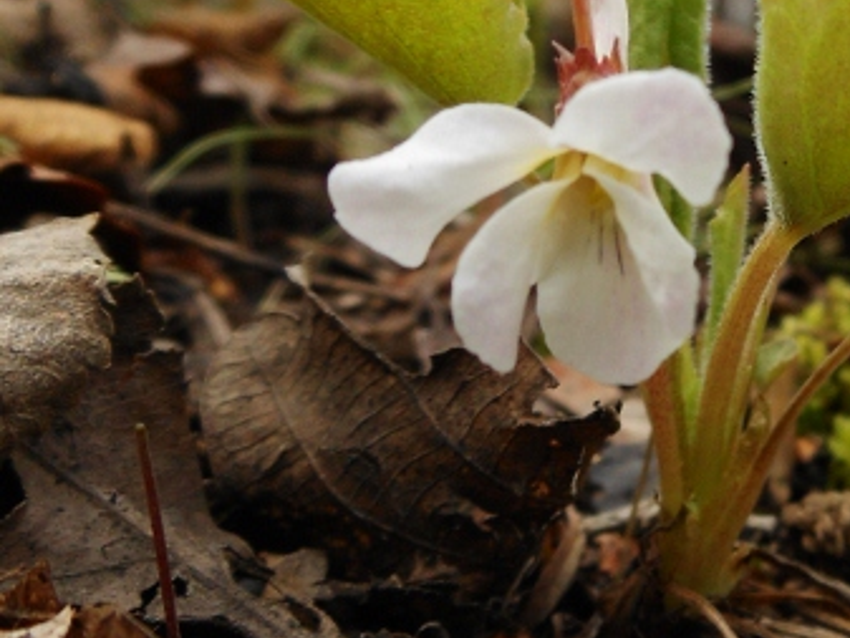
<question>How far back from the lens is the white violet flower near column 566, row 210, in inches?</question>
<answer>Roughly 3.4in from the viewpoint.</answer>
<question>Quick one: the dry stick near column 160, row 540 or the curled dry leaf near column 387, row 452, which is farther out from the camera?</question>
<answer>It would be the curled dry leaf.</answer>
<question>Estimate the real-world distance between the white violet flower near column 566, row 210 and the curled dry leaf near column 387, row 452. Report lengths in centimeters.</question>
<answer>Close to 2.3cm.</answer>
